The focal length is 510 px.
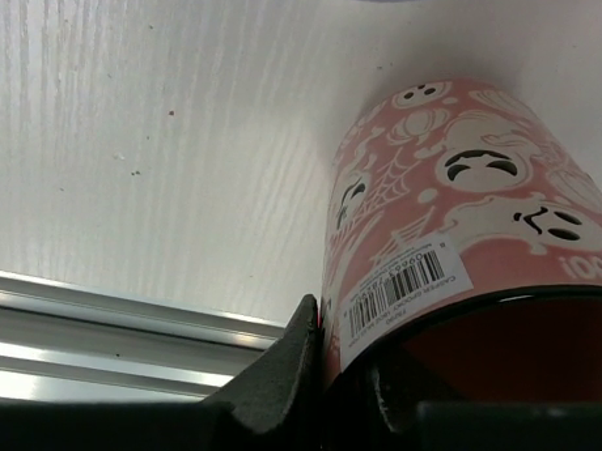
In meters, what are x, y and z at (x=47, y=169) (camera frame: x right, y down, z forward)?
(-0.099, -0.022, 0.209)

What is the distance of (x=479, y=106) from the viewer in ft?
0.49

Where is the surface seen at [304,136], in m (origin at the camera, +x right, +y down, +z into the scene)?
(0.002, -0.036, 0.207)

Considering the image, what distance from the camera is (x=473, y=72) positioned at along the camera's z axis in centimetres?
19.6

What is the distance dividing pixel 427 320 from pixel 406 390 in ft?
0.04

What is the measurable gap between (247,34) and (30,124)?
0.09 meters

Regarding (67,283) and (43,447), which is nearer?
(43,447)

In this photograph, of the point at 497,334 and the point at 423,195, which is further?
the point at 497,334

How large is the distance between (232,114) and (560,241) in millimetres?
140

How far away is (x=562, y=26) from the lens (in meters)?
0.19

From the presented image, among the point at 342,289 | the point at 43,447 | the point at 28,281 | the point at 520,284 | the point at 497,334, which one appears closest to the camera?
the point at 43,447

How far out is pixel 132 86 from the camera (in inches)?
7.61

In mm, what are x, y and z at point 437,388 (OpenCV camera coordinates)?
(22, 26, 80)

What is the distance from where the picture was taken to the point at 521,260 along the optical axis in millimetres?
87

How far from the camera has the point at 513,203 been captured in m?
0.10

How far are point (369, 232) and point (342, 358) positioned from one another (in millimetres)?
31

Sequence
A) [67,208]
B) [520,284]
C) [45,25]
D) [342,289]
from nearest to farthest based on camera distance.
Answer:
1. [520,284]
2. [342,289]
3. [45,25]
4. [67,208]

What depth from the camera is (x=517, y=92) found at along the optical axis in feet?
0.66

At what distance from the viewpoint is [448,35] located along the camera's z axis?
188 mm

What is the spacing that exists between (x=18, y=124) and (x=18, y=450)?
193mm

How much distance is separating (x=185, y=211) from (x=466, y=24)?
13.5 cm

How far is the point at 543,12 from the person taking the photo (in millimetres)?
185

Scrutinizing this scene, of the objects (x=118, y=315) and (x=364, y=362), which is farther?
(x=118, y=315)
